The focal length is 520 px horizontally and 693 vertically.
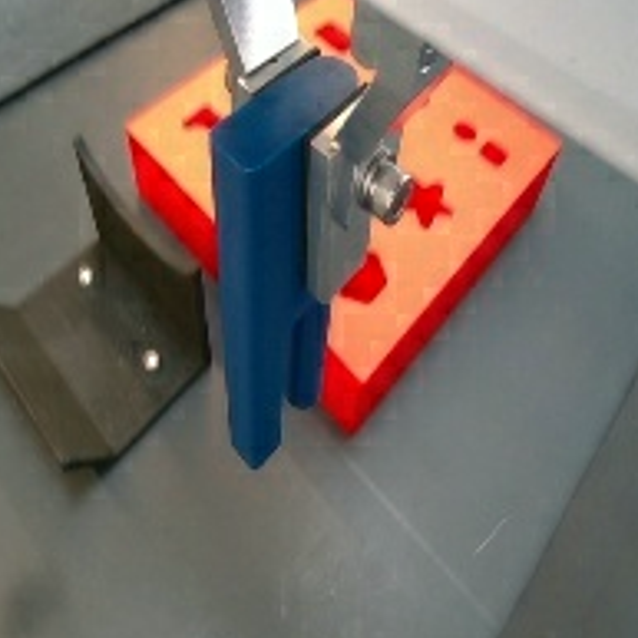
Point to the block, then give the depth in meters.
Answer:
(262, 299), 0.134 meters

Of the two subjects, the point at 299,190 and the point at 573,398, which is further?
the point at 573,398

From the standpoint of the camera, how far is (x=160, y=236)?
387 mm

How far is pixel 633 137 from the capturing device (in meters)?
0.066

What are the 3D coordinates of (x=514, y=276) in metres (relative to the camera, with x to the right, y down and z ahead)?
(0.147, -0.024, 0.402)

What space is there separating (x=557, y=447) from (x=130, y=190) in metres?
0.342

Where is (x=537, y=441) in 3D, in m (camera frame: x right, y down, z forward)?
(0.139, 0.059, 0.338)

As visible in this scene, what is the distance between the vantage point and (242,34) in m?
0.122

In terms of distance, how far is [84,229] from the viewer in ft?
1.266

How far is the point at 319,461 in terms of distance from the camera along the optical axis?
0.318 metres

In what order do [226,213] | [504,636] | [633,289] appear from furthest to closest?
[633,289] → [504,636] → [226,213]

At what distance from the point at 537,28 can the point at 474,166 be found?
1.067 ft

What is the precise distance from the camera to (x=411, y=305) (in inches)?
12.40

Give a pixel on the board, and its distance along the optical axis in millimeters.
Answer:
(428, 266), 330 millimeters

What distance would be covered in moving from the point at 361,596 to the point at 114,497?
0.150m

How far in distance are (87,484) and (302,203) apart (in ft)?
0.778

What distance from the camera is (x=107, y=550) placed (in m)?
0.281

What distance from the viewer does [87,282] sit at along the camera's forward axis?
35.1cm

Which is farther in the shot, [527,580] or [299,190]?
[527,580]
